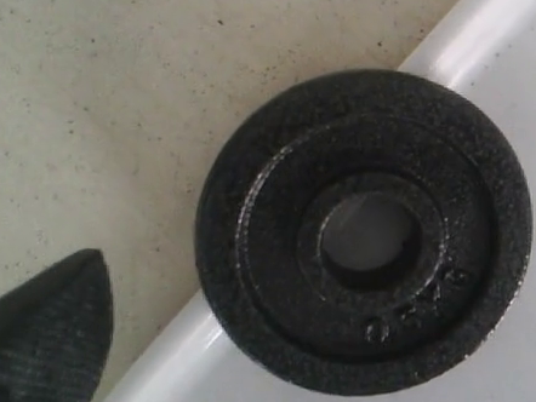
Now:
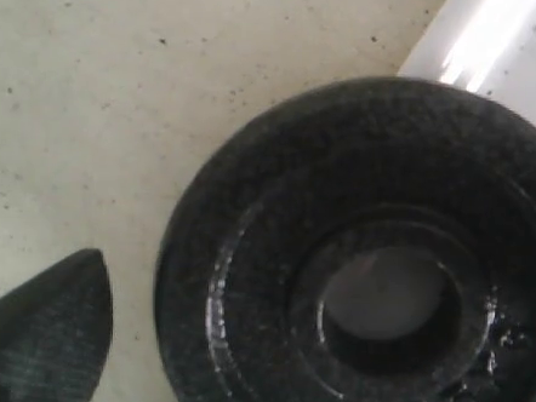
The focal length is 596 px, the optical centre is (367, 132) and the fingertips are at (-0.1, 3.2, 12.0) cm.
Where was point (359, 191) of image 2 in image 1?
[362, 148]
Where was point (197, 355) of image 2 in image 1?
[225, 252]
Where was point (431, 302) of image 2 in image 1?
[397, 246]
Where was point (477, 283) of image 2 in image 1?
[435, 229]
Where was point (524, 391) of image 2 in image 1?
[457, 317]
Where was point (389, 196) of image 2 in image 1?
[383, 156]
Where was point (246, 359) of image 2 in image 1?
[258, 263]
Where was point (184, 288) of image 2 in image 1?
[226, 199]
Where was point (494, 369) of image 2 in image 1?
[437, 299]
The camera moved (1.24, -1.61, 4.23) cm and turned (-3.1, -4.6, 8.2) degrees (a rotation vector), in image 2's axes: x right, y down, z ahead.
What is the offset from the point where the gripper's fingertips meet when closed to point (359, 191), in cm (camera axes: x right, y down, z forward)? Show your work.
Match in image 1: (362, 148)
Lens distortion: small
Corrected for the turn = (362, 148) rotated by (3.1, 4.6, -8.2) degrees = (410, 113)
Disparity in y = 113 - 191 = -78 px
Pixels from centre = 113 - 132 = -19 px
Depth = (focal length * move down - pixels from centre * move ahead) / disparity = (596 * (-1.61) - (-19) * 4.23) / (-78) = (-959.56 - (-80.37)) / (-78) = -879.19 / (-78) = 11.3 cm
Right of the camera = (x - centre x) * depth / focal length = (359 - 367) * 11.3 / 596 = -0.2 cm
Down from the camera = (y - centre y) * depth / focal length = (191 - 132) * 11.3 / 596 = 1.1 cm
From the fingertips = (right, down, depth) - fingertips = (-0.2, 1.1, 11.3) - (-0.1, 3.2, 12.0) = (-0.1, -2.1, -0.7) cm
Would closing now pinch that exact spot? no
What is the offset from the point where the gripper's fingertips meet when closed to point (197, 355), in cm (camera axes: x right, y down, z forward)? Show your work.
Match in image 1: (225, 252)
Lens distortion: small
Corrected for the turn = (225, 252) rotated by (3.1, 4.6, -8.2) degrees = (291, 233)
Disparity in y = 233 - 355 = -122 px
Pixels from centre = 233 - 132 = 101 px
Depth = (focal length * move down - pixels from centre * move ahead) / disparity = (596 * (-1.61) - 101 * 4.23) / (-122) = (-959.56 - 427.23) / (-122) = -1386.79 / (-122) = 11.4 cm
Right of the camera = (x - centre x) * depth / focal length = (197 - 367) * 11.4 / 596 = -3.3 cm
Down from the camera = (y - centre y) * depth / focal length = (355 - 132) * 11.4 / 596 = 4.3 cm
From the fingertips = (right, down, depth) - fingertips = (-3.3, 4.3, 11.4) - (-0.1, 3.2, 12.0) = (-3.2, 1.1, -0.6) cm
Would closing now pinch that exact spot? maybe
